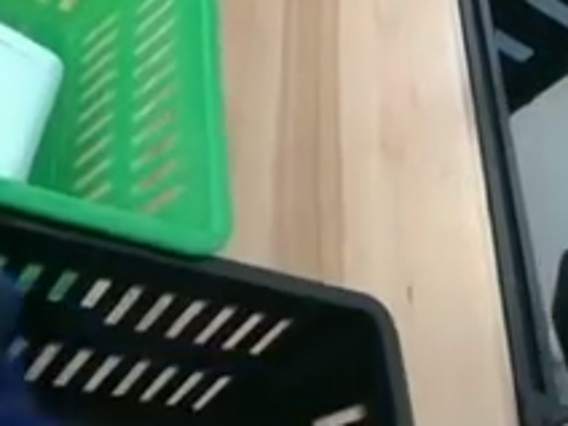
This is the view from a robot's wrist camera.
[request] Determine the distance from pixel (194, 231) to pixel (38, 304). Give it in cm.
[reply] 3 centimeters
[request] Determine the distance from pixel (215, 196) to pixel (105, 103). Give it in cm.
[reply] 6 centimeters
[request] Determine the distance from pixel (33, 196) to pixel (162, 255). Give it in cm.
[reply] 3 centimeters
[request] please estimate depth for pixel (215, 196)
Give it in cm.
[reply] 17 centimeters
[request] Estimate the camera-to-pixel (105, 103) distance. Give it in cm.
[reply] 22 centimeters
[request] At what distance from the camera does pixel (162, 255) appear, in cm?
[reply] 16 centimeters
